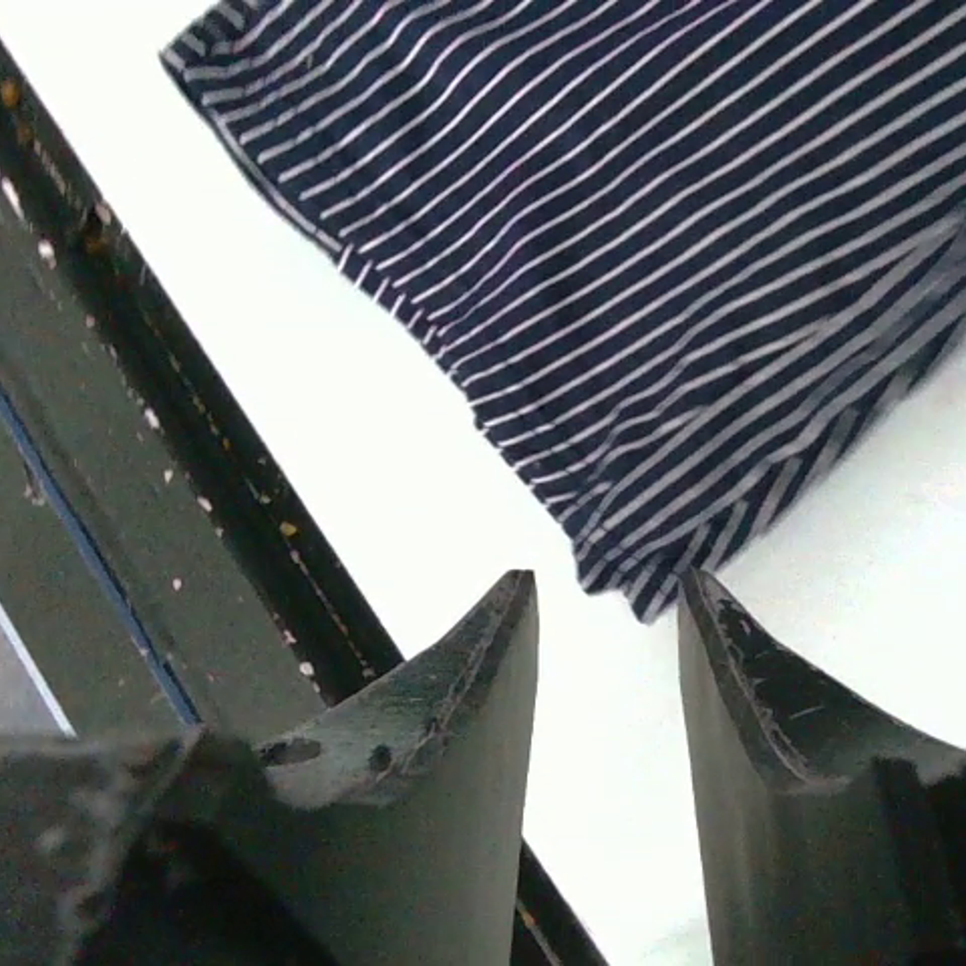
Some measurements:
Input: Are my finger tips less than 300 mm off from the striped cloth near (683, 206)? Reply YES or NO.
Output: YES.
